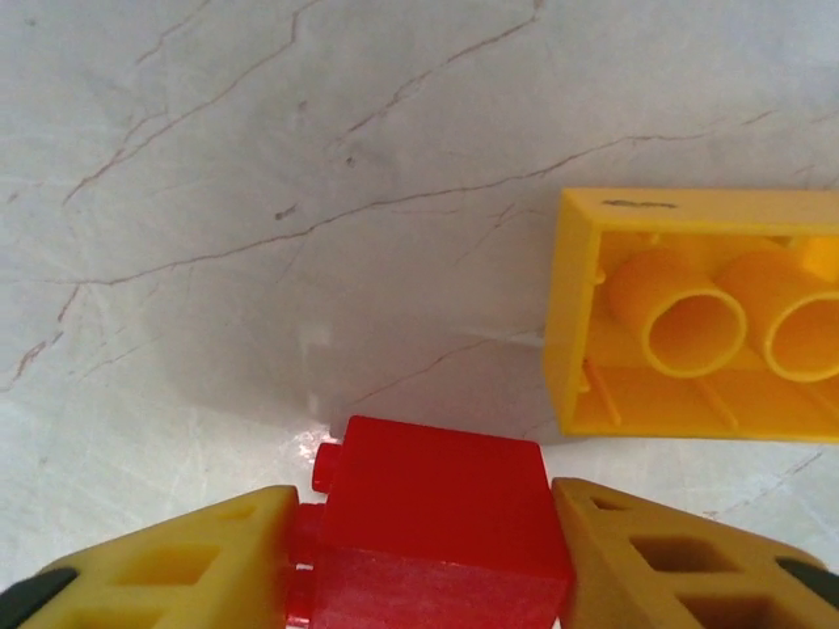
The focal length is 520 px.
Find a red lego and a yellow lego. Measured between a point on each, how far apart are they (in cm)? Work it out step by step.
Red lego: at (435, 531), depth ~ 7.8 cm
Yellow lego: at (695, 311), depth ~ 7.0 cm
Gap in the image plane ~ 4.8 cm
Depth gap = 7.8 - 7.0 = 0.8 cm
Distance = sqrt(gap in the image plane**2 + depth gap**2) = sqrt(4.8**2 + 0.8**2) = 4.9 cm
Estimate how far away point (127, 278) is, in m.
0.09
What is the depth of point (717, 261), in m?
0.08
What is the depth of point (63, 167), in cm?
8.5
